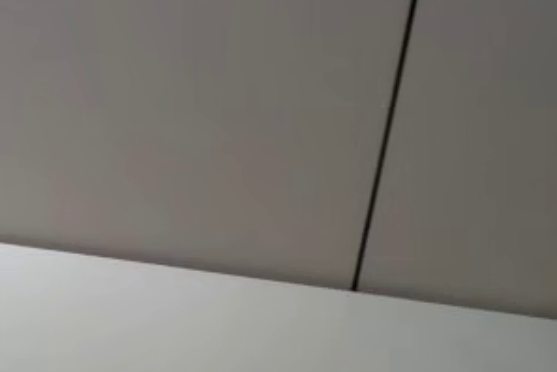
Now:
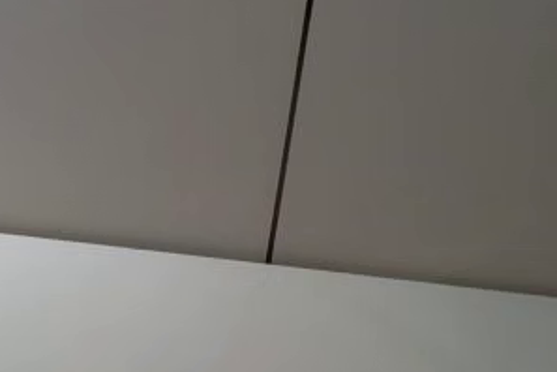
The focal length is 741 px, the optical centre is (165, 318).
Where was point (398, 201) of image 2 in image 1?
[492, 231]
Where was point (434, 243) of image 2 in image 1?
[529, 274]
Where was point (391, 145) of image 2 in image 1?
[487, 174]
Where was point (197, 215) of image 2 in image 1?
[283, 240]
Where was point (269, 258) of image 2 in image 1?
[355, 285]
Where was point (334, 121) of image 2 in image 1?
[429, 149]
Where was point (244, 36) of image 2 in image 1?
[339, 63]
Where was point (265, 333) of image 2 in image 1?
[353, 364]
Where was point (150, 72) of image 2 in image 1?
[242, 98]
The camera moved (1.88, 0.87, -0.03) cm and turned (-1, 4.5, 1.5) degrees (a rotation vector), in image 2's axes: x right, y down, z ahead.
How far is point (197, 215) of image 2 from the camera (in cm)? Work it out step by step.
Match in image 1: (283, 240)
Lens distortion: small
Corrected for the turn = (283, 240) rotated by (1, -4.5, -1.5) degrees = (222, 225)
Disparity in x = 222 - 197 = 25 px
Pixels from centre = 222 - 165 = 57 px
Depth = (focal length * move right - pixels from centre * move ahead) / disparity = (741 * 1.88 - 57 * (-0.03)) / 25 = (1393.08 - (-1.71)) / 25 = 1394.79 / 25 = 55.8 cm
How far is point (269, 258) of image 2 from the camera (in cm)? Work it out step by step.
Match in image 1: (355, 285)
Lens distortion: small
Corrected for the turn = (355, 285) rotated by (1, -4.5, -1.5) degrees = (293, 269)
Disparity in x = 293 - 269 = 24 px
Pixels from centre = 293 - 165 = 128 px
Depth = (focal length * move right - pixels from centre * move ahead) / disparity = (741 * 1.88 - 128 * (-0.03)) / 24 = (1393.08 - (-3.84)) / 24 = 1396.92 / 24 = 58.2 cm
